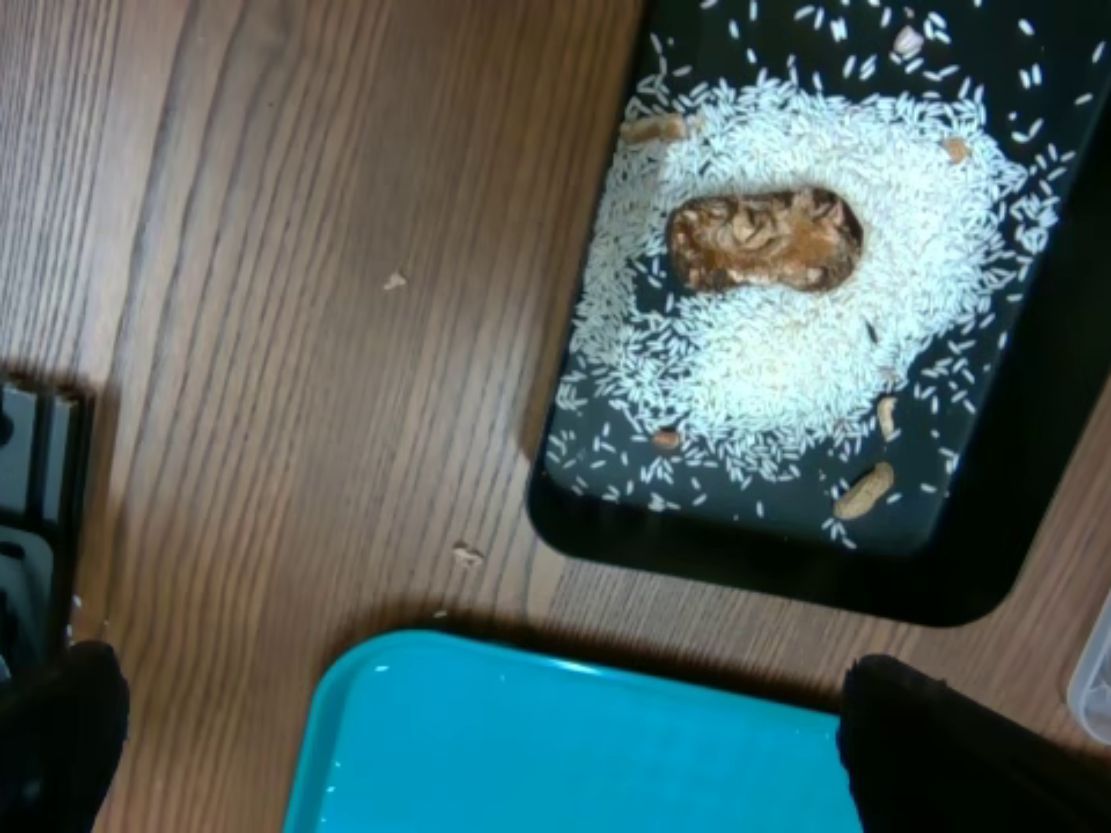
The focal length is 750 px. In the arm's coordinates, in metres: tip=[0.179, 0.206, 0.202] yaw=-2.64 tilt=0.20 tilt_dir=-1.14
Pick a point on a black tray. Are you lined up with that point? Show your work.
Black tray: at (933, 577)
Where the gripper would land: (478, 368)
Gap right in the image ≈ 0.187 m
Gap up in the image ≈ -0.083 m
Image right, in the arm's axes = (cos(yaw), sin(yaw)) = (cos(-2.64), sin(-2.64)) = (-0.877, -0.481)
Image up, in the arm's axes = (-sin(yaw), cos(yaw)) = (0.481, -0.877)
Move = gap right · image right + gap up · image up = 0.187 · (-0.877, -0.481) + (-0.083) · (0.481, -0.877) = (-0.204, -0.017) m
Target = tip + move = (0.179, 0.206) + (-0.204, -0.017) = (-0.025, 0.189) m
Length of the move = √((-0.204)² + (-0.017)²) = 0.205 m
Lined up (within 0.02 m)? 0.205 ≥ 0.02, so no
